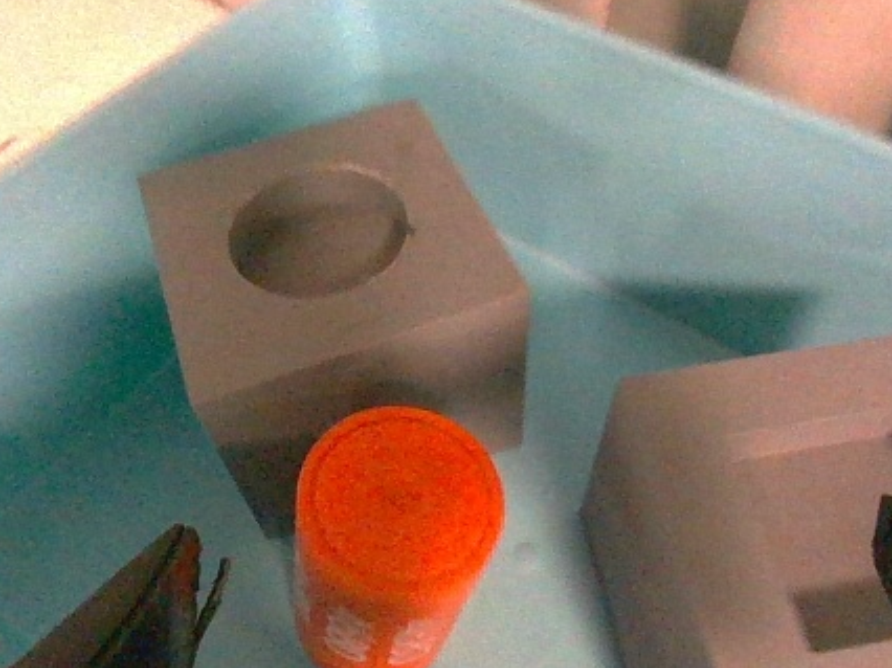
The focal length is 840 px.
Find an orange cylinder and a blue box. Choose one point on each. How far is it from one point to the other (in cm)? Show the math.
Orange cylinder: at (398, 543), depth ≈ 17.0 cm
Blue box: at (648, 107), depth ≈ 26.0 cm
Offset across the image ≈ 13.6 cm
Depth offset = 26.0 − 17.0 = 9.0 cm
Total distance = √(offset across the image² + depth offset²) = √(13.6² + 9.0²) = 16.3 cm
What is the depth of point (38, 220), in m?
0.238
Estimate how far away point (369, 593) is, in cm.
16.6
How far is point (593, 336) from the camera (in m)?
0.310
